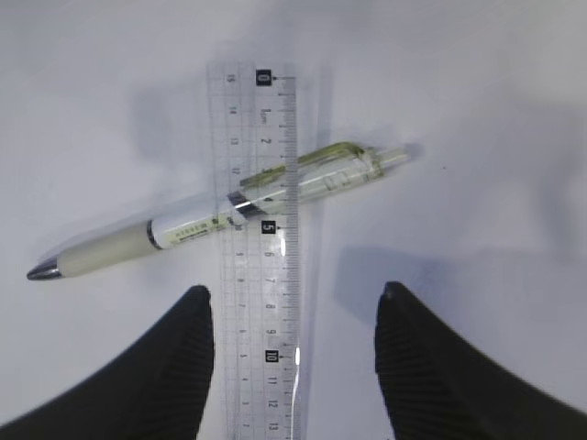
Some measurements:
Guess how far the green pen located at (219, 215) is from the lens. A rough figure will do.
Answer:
approximately 16 cm
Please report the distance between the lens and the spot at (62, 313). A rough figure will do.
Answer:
approximately 18 cm
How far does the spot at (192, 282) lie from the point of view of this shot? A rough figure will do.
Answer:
approximately 17 cm
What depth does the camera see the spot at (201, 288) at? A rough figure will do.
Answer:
approximately 12 cm
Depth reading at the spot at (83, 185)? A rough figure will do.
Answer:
approximately 17 cm
